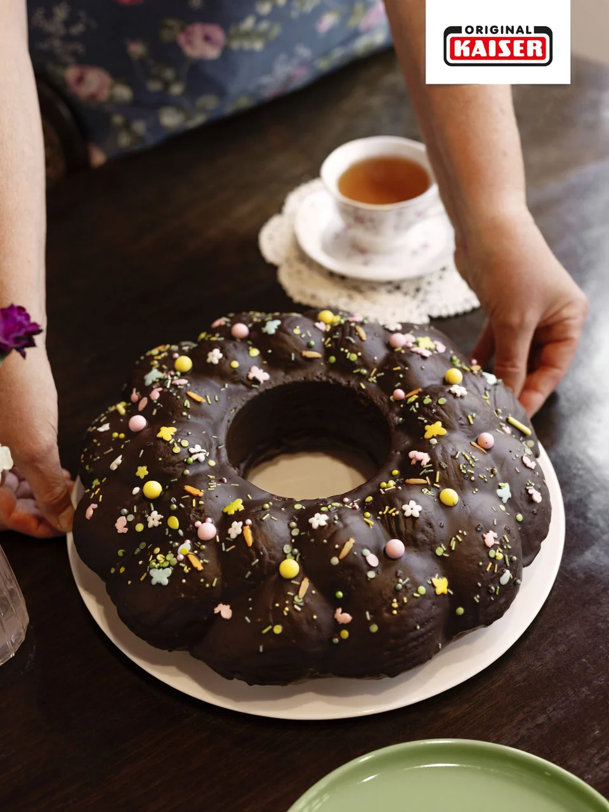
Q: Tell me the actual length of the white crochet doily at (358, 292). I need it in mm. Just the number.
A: 170
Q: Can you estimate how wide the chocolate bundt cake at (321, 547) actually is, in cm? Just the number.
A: 26.2
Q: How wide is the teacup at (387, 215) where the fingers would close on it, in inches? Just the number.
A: 3.4
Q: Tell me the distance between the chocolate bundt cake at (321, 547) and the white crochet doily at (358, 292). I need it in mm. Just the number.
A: 313
